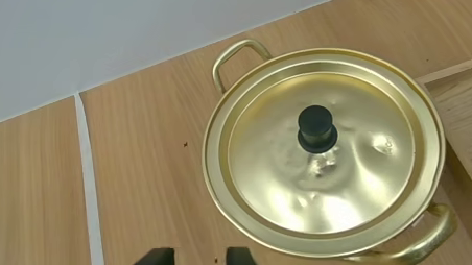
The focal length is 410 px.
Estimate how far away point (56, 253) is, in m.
0.38
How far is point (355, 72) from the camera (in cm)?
31.6
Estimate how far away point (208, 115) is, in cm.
41.2
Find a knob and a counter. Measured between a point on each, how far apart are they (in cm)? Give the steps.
Knob: pixel (317, 128), depth: about 26.6 cm
Counter: pixel (8, 229), depth: about 39.9 cm
Gap across the image: about 29.5 cm
Depth gap = 39.9 - 26.6 = 13.3 cm
Straight-line distance = sqrt(gap across the image^2 + depth gap^2) = sqrt(29.5^2 + 13.3^2) = 32.4 cm
